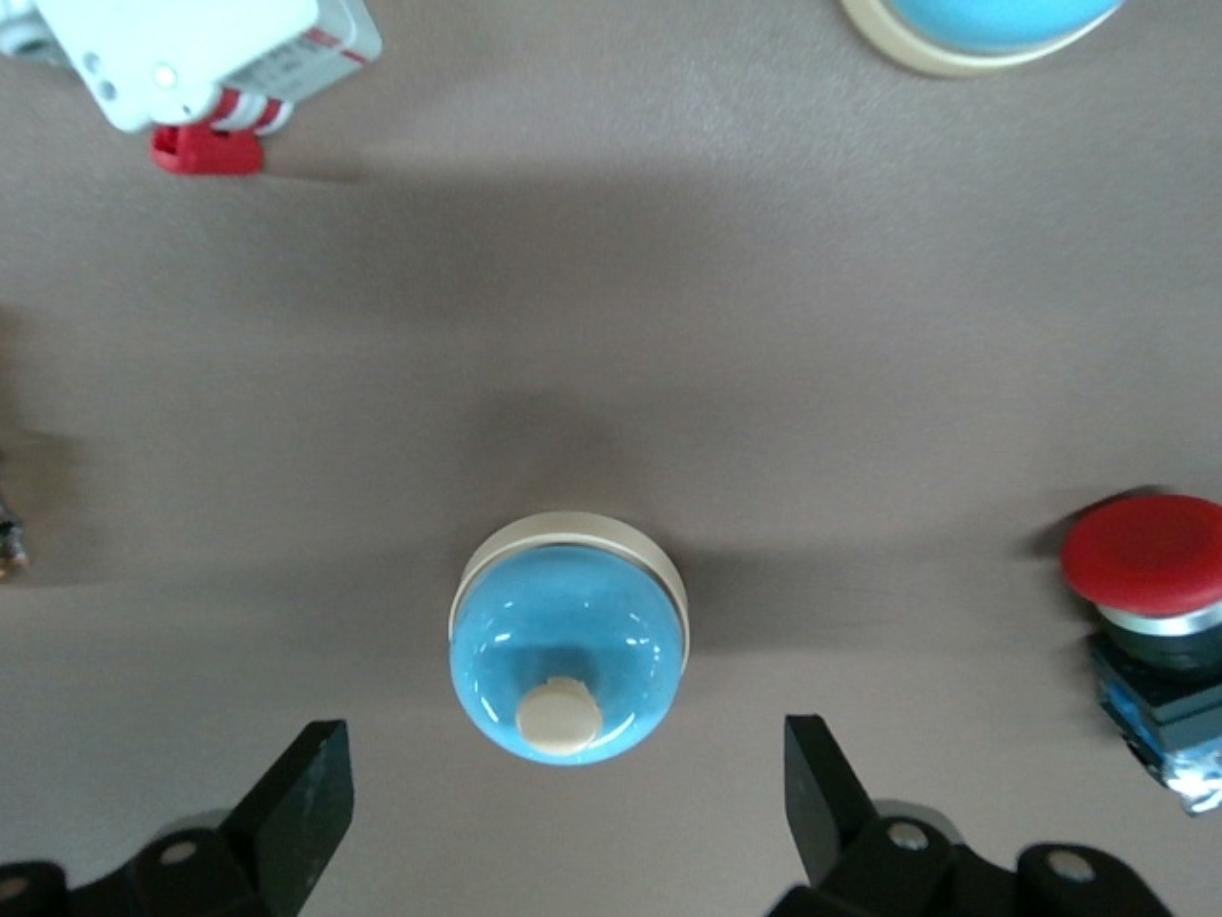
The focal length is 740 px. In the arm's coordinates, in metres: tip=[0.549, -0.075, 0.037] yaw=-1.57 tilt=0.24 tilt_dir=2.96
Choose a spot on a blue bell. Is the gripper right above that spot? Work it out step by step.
Blue bell: at (569, 661)
Spot straight below the gripper: (567, 725)
Offset right in the picture ≈ 0.000 m
Offset up in the picture ≈ 0.011 m
Picture right, in the arm's axes = (cos(yaw), sin(yaw)) = (cos(-1.57), sin(-1.57)) = (0.001, -1.000)
Picture up, in the arm's axes = (-sin(yaw), cos(yaw)) = (1.000, 0.001)
Move = offset right * picture right + offset up * picture up = 0.000 * (0.001, -1.000) + 0.011 * (1.000, 0.001) = (0.011, 0.000) m
Target = tip + move = (0.549, -0.075) + (0.011, 0.000) = (0.560, -0.075) m
Distance to move = sqrt(0.011^2 + 0.000^2) = 0.011 m
Lined up (within 0.02 m)? 0.011 < 0.02, so yes
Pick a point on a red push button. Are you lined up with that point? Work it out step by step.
Red push button: at (1152, 612)
Spot straight below the gripper: (567, 725)
Offset right in the picture ≈ 0.131 m
Offset up in the picture ≈ 0.023 m
Picture right, in the arm's axes = (cos(yaw), sin(yaw)) = (cos(-1.57), sin(-1.57)) = (0.001, -1.000)
Picture up, in the arm's axes = (-sin(yaw), cos(yaw)) = (1.000, 0.001)
Move = offset right * picture right + offset up * picture up = 0.131 * (0.001, -1.000) + 0.023 * (1.000, 0.001) = (0.023, -0.131) m
Target = tip + move = (0.549, -0.075) + (0.023, -0.131) = (0.572, -0.206) m
Distance to move = sqrt(0.023^2 + (-0.131)^2) = 0.133 m
Lined up (within 0.02 m)? 0.133 >= 0.02, so no
